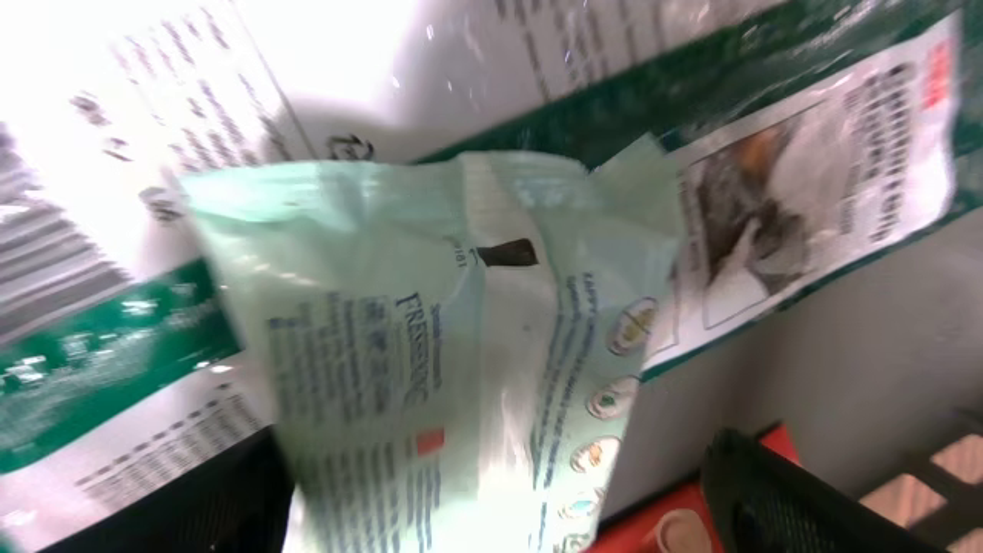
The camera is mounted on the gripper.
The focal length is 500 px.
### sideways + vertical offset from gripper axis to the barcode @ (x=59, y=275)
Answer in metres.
left 0.075 metres / up 0.034 metres

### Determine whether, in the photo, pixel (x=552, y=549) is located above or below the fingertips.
below

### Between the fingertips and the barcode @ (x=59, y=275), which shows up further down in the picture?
the fingertips

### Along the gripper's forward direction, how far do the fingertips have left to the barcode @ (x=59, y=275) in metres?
0.007 metres

